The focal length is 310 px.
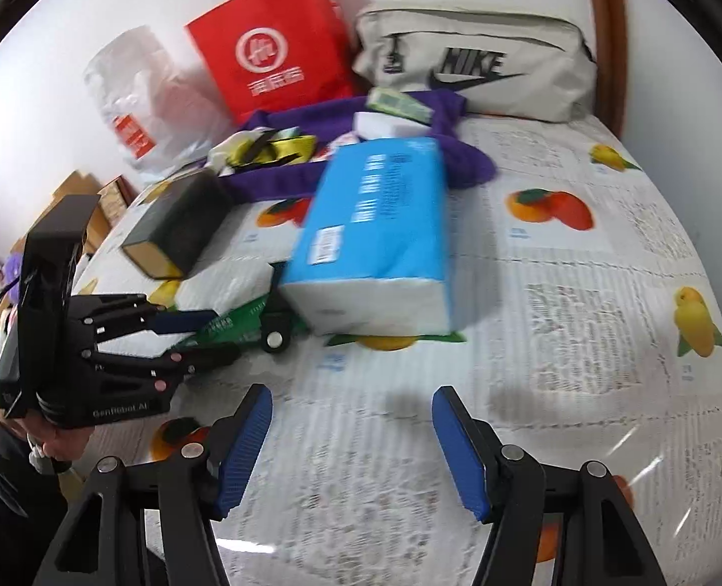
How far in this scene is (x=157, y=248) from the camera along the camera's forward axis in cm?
24.5

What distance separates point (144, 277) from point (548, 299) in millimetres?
416

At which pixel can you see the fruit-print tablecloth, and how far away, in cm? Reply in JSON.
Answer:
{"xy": [570, 321], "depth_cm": 16.3}

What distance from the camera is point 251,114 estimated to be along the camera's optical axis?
470mm

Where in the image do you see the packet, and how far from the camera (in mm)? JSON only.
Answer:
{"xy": [230, 324], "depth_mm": 215}

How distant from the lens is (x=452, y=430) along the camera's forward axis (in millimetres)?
93

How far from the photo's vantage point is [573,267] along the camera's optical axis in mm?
187

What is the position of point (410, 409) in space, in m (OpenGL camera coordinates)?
(0.028, -0.063, -0.159)

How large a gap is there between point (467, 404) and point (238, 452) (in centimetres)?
12.2

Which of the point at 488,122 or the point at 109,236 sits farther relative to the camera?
the point at 109,236

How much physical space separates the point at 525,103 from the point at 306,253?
0.384m

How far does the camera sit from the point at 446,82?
339mm

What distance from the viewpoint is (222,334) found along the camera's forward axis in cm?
21.2

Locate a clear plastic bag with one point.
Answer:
(140,102)

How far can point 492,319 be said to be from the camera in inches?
7.09

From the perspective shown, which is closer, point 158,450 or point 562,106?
point 158,450

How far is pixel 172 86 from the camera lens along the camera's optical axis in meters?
0.383

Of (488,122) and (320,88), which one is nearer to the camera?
(488,122)

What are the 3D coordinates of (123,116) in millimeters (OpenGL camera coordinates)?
(-420, 329, -361)

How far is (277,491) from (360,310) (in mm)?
116
